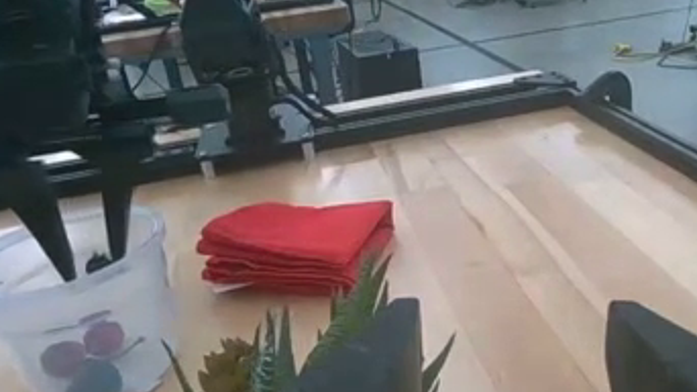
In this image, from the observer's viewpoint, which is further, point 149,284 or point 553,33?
point 553,33

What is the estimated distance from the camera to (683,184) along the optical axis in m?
0.55

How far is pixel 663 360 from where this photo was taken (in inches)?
2.90

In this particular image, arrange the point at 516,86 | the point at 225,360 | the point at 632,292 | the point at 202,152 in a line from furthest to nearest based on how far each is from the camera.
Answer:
the point at 516,86
the point at 202,152
the point at 632,292
the point at 225,360

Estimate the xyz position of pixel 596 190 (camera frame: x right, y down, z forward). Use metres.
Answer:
(0.222, -0.005, 0.566)

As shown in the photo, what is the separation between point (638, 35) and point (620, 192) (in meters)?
3.95

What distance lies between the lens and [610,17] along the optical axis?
14.253ft

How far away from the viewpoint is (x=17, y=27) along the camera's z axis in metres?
0.35

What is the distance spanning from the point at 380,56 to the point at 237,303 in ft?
6.95

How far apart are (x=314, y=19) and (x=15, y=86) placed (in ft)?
6.38

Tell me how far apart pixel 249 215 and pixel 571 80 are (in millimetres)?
506

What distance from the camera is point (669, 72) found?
3.82m

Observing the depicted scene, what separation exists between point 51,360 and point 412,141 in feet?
1.58

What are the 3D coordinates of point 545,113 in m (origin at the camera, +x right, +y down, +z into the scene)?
(0.244, -0.103, 0.796)

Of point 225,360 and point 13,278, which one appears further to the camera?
point 13,278

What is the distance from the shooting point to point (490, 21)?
4392mm

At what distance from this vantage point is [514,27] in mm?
4245

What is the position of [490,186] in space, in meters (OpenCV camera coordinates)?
(0.135, -0.009, 0.614)

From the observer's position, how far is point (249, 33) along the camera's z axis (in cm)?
69.2

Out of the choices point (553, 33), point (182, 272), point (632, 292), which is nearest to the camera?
point (632, 292)

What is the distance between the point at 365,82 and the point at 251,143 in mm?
1772

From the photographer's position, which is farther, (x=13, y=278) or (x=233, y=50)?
(x=233, y=50)

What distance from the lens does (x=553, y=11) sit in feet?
14.75
